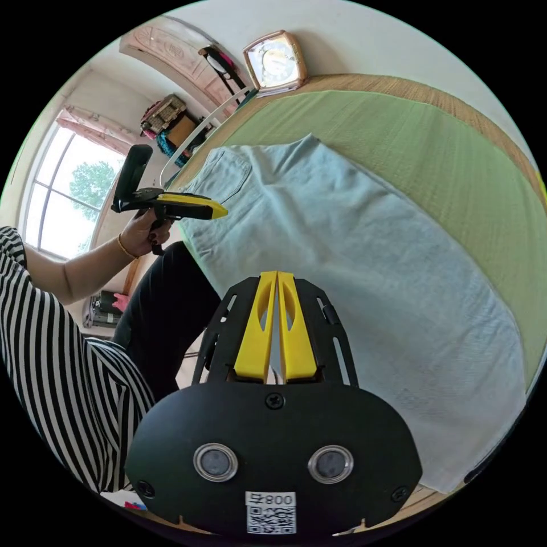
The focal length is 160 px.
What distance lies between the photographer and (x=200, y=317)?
40.3 cm

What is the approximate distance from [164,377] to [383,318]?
0.488 m

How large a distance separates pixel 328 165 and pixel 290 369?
329 millimetres

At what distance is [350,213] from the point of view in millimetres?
219

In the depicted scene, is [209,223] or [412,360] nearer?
[412,360]

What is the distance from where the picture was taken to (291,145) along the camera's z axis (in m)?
0.300

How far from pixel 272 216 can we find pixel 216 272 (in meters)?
0.152

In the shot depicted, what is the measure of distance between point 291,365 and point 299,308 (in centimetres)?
3.4

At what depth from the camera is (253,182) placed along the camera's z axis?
0.339 m

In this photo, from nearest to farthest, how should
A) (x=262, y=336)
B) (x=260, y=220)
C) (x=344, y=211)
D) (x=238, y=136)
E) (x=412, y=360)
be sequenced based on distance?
(x=262, y=336) → (x=412, y=360) → (x=344, y=211) → (x=260, y=220) → (x=238, y=136)

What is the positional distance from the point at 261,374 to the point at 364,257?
0.199 m

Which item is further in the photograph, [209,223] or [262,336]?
[209,223]

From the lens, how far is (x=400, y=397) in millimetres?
128

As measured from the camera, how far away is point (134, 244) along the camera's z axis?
210 mm

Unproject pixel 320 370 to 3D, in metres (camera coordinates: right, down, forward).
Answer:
(0.018, 0.039, 0.060)

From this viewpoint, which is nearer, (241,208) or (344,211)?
(344,211)

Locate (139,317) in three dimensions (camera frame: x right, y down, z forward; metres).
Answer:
(-0.356, 0.102, 0.321)

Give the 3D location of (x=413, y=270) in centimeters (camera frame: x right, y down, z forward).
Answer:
(17.4, -1.0, 16.2)

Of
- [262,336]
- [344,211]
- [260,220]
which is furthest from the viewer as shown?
[260,220]

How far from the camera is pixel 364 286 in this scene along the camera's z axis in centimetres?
19.2

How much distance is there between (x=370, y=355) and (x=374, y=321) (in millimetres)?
42

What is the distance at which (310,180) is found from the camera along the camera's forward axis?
0.268 m

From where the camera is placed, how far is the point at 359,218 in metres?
0.211
